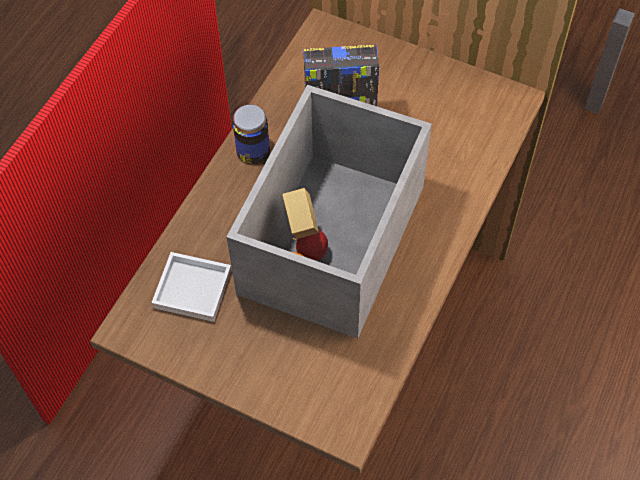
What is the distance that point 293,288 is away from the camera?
197.4 centimetres

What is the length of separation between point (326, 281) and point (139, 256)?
43.08 inches

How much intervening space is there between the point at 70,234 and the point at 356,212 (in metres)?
0.70

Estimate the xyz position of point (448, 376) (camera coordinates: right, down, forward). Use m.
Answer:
(0.343, 0.364, 2.812)

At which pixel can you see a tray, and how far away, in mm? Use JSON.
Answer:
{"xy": [192, 286], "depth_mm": 2103}

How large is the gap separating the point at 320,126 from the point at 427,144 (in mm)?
233

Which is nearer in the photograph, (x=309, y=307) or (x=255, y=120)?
(x=309, y=307)

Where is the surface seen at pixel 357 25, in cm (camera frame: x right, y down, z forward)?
(8.7, -50.1, 246.1)

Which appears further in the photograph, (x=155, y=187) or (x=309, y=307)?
(x=155, y=187)

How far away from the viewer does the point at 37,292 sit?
2409 mm

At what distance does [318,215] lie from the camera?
2.19 metres

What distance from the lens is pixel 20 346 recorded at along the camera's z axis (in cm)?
243.4

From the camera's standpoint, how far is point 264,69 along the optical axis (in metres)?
3.37

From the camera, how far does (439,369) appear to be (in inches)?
111.11

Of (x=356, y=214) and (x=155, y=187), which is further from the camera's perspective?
(x=155, y=187)

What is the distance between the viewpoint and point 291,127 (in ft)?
6.67

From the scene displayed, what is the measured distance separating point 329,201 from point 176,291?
1.219ft

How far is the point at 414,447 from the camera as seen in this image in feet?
8.89
